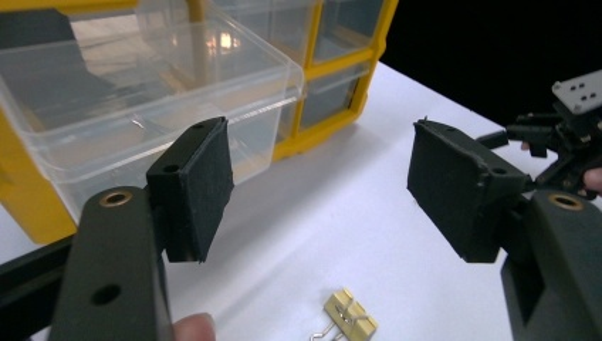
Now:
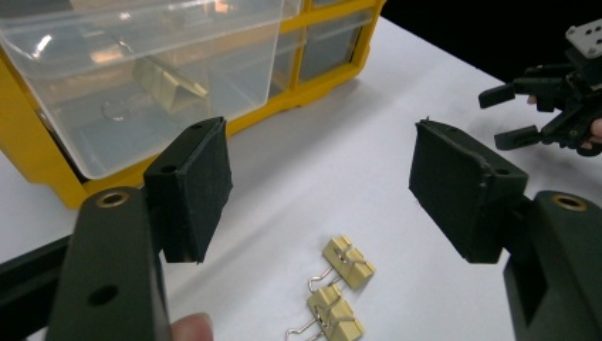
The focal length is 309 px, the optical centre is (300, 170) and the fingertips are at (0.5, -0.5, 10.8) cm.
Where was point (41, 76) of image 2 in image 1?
[68, 180]
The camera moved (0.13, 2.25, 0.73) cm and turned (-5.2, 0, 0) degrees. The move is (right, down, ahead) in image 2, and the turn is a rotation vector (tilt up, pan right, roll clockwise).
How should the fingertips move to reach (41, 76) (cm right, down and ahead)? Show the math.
Match in image 1: (68, 180)
Lens distortion: small
With the camera's turn undone = (68, 180) rotated by (5.2, 0, 0) degrees = (68, 152)
Parallax in y = 152 - 76 = 76 px
Pixels from centre = 152 - 170 = -18 px
Depth = (focal length × move down - pixels from centre × move ahead) / parallax = (309 × 2.25 - (-18) × 0.73) / 76 = (695.25 - (-13.14)) / 76 = 708.39 / 76 = 9.3 cm
Right of the camera = (x - centre x) × depth / focal length = (41 - 300) × 9.3 / 309 = -7.8 cm
Down from the camera = (y - centre y) × depth / focal length = (76 - 170) × 9.3 / 309 = -2.8 cm
Offset = (right, down, depth) - fingertips = (-7.8, -2.8, 9.3) - (0.5, -0.5, 10.8) = (-8.3, -2.3, -1.5) cm
Would the fingertips close on that exact spot? no
